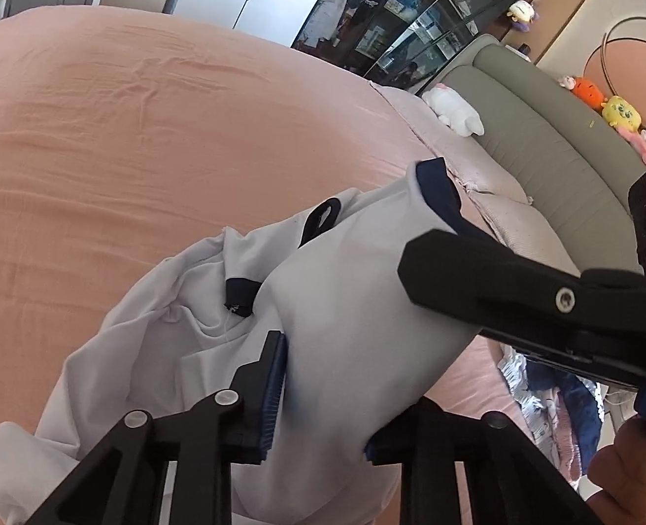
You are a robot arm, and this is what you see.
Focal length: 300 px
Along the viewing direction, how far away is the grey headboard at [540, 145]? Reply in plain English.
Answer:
The grey headboard at [540, 145] sits 35.3 in from the camera.
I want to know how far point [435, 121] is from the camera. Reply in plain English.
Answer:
Point [435, 121] is at a depth of 40.7 in.
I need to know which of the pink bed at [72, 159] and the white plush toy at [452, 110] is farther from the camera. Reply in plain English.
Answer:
Measured from the camera, the farther of the pink bed at [72, 159] and the white plush toy at [452, 110] is the white plush toy.
